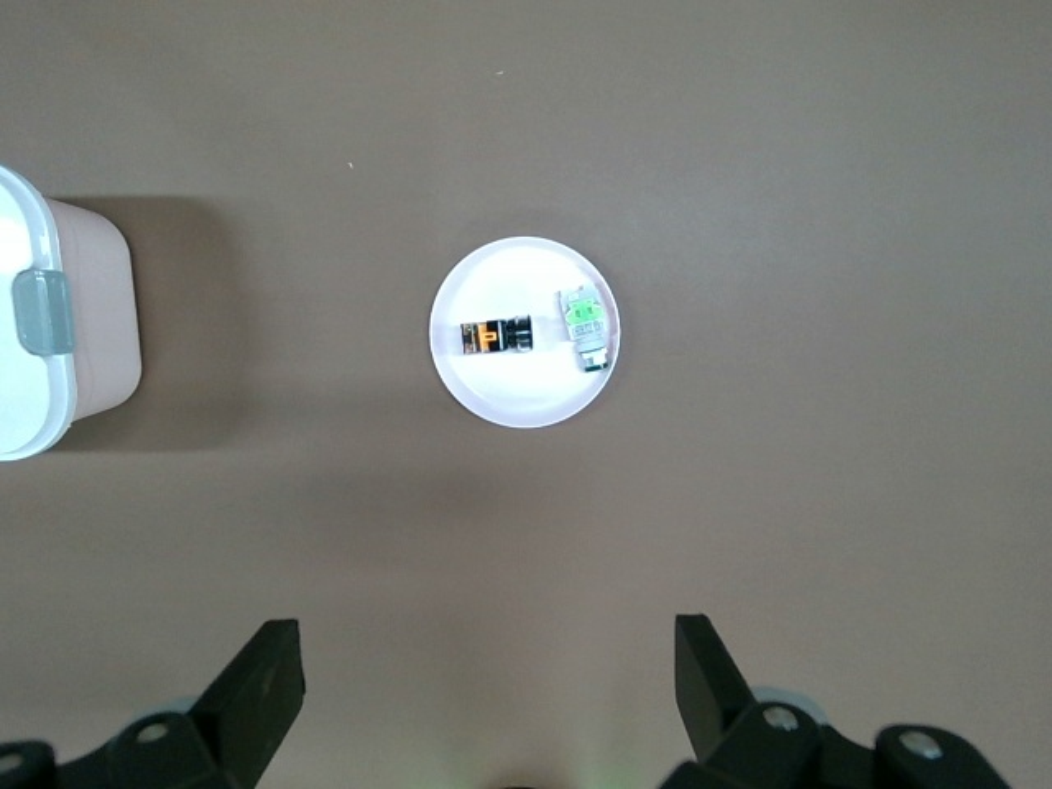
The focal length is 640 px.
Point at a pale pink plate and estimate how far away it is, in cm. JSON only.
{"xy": [520, 395], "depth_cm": 63.7}
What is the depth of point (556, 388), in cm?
63.4
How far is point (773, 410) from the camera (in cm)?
63.1
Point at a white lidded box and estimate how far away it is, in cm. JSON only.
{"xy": [58, 329], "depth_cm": 49.3}
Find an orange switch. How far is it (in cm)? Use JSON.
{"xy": [497, 337], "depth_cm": 61.7}
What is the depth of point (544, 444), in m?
0.65
